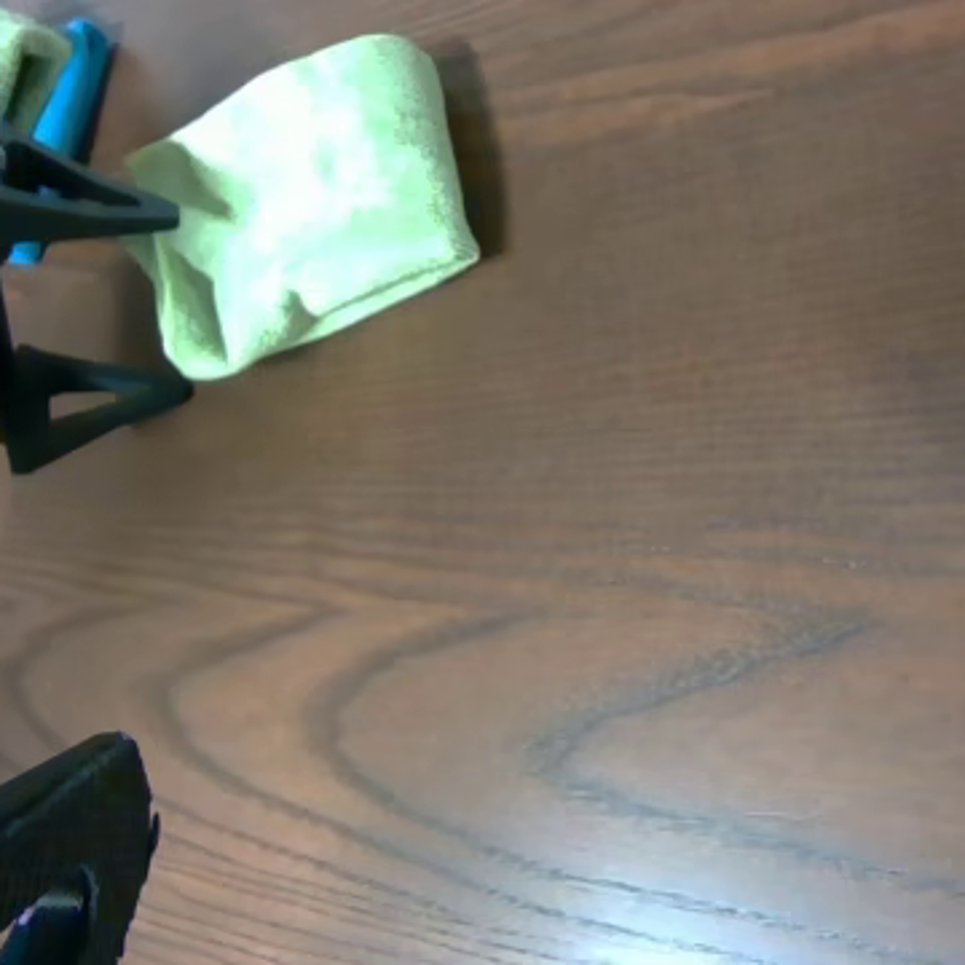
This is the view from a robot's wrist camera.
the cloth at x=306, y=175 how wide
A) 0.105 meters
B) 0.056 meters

A

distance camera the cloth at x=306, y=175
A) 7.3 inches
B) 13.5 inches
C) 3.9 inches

B

